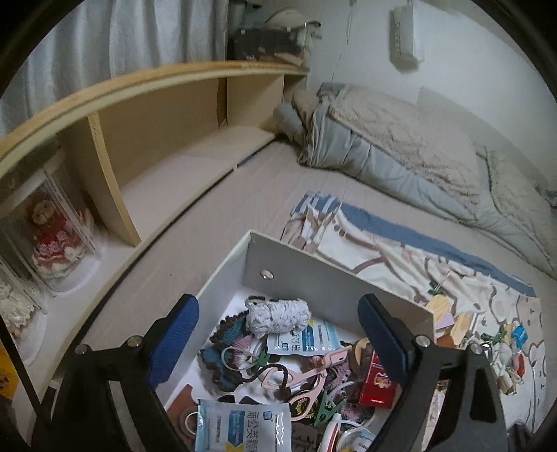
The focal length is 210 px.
How much is the distance from the spot at (x=239, y=409) to the spot at (x=389, y=258), in cm? No need to be exact. Answer in JSON.
Answer: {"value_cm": 38}
Measure the spot at (x=325, y=215) to the spot at (x=381, y=123), straight line. I need it in cm. No need to be exact. Answer in JSON.
Answer: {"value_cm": 44}
Taking depth into account, what's the distance between the spot at (x=251, y=149) and the spot at (x=410, y=205), in cm? No need to be exact. Answer in JSON.
Answer: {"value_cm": 56}
What's the distance from my viewpoint to the spot at (x=325, y=215), in cm? No need to be exact. Answer in JSON.
Answer: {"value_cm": 43}
In this photo, does the spot at (x=300, y=411) lie less than 9.2cm from the point the shot was taken from? Answer in JSON.
Answer: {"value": false}
What is the depth value of the spot at (x=251, y=149), in cm? No need to be exact. Answer in JSON.
Answer: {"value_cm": 65}
What is the depth value of the spot at (x=239, y=409), in cm? No need to be exact. Answer in JSON.
Answer: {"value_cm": 16}
Which sits closer to the camera, the spot at (x=410, y=205) or the spot at (x=389, y=258), in this frame? Answer in JSON.
Answer: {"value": "spot at (x=389, y=258)"}
